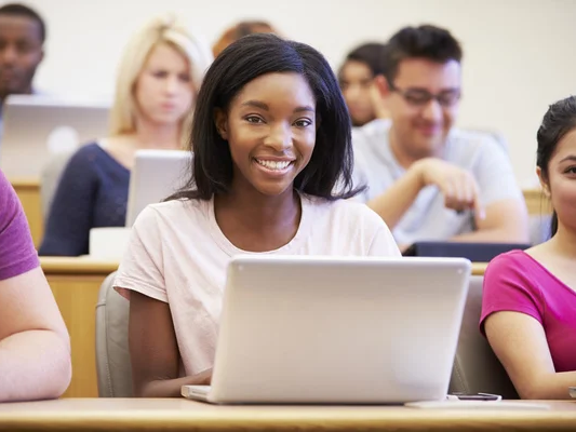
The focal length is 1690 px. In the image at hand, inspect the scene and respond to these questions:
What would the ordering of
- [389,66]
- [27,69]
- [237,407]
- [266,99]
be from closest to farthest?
1. [237,407]
2. [266,99]
3. [389,66]
4. [27,69]

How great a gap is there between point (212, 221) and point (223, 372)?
82 cm

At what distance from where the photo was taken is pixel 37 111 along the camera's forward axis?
17.4 ft

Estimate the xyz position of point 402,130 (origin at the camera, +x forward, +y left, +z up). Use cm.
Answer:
(484, -33, 25)

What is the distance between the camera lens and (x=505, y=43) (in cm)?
960

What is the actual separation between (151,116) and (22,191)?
0.61m

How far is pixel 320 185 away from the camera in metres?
2.71

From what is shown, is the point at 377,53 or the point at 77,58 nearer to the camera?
the point at 377,53

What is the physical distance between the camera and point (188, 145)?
2718mm

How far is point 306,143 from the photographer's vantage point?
2.49m

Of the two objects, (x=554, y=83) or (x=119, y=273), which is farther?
(x=554, y=83)

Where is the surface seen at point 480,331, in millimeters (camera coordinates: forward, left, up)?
(2707, -307, -184)

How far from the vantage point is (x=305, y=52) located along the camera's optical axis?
2.59 meters

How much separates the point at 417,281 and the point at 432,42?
10.1ft

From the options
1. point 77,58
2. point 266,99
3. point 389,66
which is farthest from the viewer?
point 77,58

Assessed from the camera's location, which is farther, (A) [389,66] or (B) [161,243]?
(A) [389,66]

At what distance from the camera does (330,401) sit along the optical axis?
1792 mm

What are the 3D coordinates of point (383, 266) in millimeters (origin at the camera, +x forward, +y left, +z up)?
(1741, -98, -52)

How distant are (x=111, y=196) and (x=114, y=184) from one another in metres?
0.07

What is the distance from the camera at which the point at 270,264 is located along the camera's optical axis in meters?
1.71

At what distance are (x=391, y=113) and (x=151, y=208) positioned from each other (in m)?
2.43

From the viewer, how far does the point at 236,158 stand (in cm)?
254

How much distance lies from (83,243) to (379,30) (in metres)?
5.38
